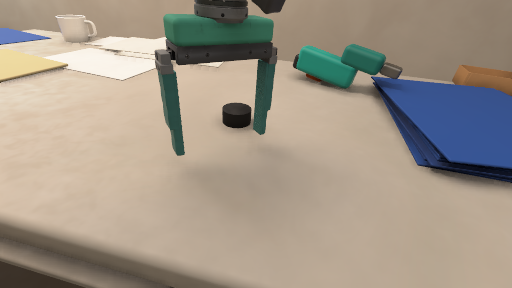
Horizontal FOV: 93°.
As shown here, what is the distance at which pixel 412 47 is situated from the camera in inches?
49.96

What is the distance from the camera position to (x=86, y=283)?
26.8 centimetres

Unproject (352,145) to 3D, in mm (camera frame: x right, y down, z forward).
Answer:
(184, 3, 467)

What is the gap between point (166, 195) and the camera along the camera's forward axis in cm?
32.7

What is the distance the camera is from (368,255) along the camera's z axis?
272 millimetres

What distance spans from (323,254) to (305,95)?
0.481 metres

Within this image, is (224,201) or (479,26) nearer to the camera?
(224,201)

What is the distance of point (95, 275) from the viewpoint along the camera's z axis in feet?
0.901

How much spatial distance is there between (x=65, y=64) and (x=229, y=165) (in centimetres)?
67.7

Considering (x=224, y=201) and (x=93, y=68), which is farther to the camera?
(x=93, y=68)

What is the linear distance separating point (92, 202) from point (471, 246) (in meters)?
0.465

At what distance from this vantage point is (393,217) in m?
0.321

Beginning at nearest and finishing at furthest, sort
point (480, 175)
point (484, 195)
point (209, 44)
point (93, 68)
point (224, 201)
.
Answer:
point (209, 44) → point (224, 201) → point (484, 195) → point (480, 175) → point (93, 68)

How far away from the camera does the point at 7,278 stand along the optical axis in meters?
0.928

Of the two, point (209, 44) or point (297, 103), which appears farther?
point (297, 103)

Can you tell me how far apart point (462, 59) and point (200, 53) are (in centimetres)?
151.1

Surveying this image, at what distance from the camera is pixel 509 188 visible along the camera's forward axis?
38.9 cm

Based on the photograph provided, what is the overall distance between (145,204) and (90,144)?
0.187m

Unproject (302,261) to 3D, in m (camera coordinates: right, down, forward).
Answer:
(0.049, 0.125, 0.260)

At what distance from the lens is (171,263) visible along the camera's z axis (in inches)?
9.91

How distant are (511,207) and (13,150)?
2.475 ft

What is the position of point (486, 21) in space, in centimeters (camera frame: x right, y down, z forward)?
(108.2, -57.5, 114.9)

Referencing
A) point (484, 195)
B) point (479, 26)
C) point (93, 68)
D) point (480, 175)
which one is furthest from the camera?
point (479, 26)
